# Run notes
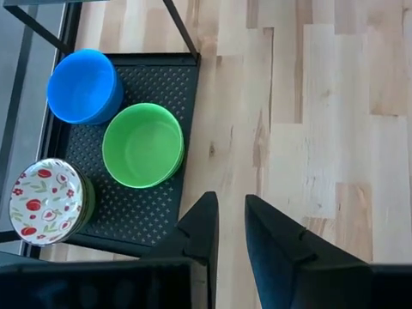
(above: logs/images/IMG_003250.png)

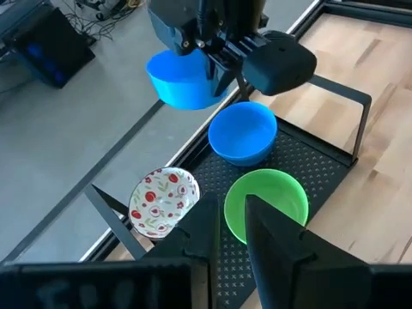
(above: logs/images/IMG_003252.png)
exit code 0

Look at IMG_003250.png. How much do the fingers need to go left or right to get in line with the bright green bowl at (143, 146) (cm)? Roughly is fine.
11 centimeters to the left
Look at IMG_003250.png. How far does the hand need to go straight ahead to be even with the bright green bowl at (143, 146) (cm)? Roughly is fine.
31 centimeters
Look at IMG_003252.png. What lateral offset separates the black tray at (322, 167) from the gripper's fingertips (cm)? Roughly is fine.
18 centimeters to the right
